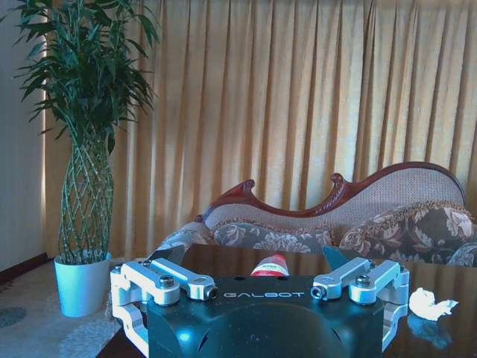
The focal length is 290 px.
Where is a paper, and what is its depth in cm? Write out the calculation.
Position in the image: (431, 304)
Opposite edges: (426, 319), (434, 298)
Apparent size = √((434 − 426)² + (319 − 298)²) = 22 px
Real size ≈ 3.7 cm
Depth = focal length × real size / apparent size = 290 × 3.7 / 22 = 48.8 cm
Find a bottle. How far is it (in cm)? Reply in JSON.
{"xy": [272, 264], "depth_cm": 49.6}
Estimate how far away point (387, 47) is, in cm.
233.4
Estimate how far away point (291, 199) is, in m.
2.462
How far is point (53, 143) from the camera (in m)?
2.504
